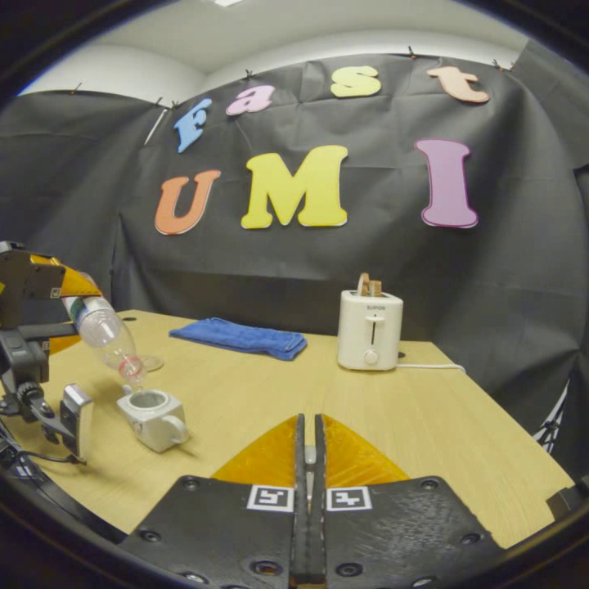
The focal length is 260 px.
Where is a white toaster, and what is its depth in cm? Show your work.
Location: (371, 313)
Edge pixels: (339, 328), (400, 332)
Size in the image = sqrt((400 - 339)^2 + (332 - 328)^2) = 61 px
True size: about 12.2 cm
Distance = focal length * true size / size in the image = 260 * 12.2 / 61 = 52.0 cm
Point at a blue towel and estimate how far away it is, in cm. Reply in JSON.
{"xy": [215, 332], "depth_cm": 65.1}
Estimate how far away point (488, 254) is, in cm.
56.0
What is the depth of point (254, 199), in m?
0.788
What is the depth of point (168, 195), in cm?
89.9
